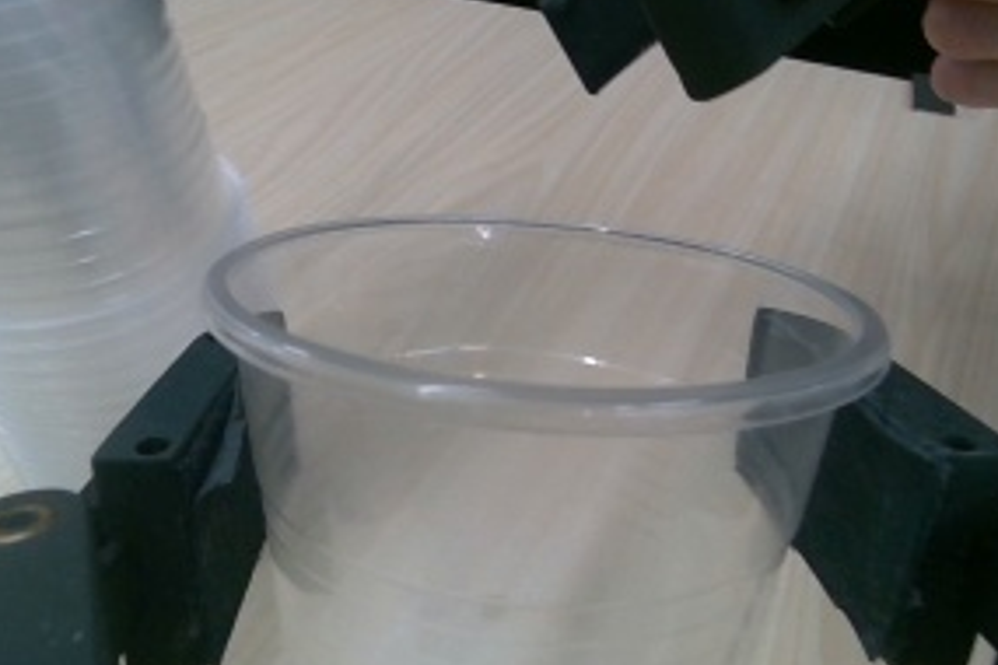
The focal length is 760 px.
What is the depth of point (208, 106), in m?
0.413
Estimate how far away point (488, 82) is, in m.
0.432
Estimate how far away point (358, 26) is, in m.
0.502
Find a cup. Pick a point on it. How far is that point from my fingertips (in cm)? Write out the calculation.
Where the fingertips would meet: pixel (514, 358), depth ~ 11.2 cm
Cup: pixel (502, 579), depth ~ 6.6 cm
Forward = object depth - fingertip depth = 6.6 - 11.2 = -4.6 cm
Right of the fingertips ~ -0.5 cm
Down from the fingertips ~ 1.6 cm
Total distance = sqrt(forward**2 + right**2 + down**2) = sqrt((-4.6)**2 + (-0.5)**2 + 1.6**2) = 4.9 cm
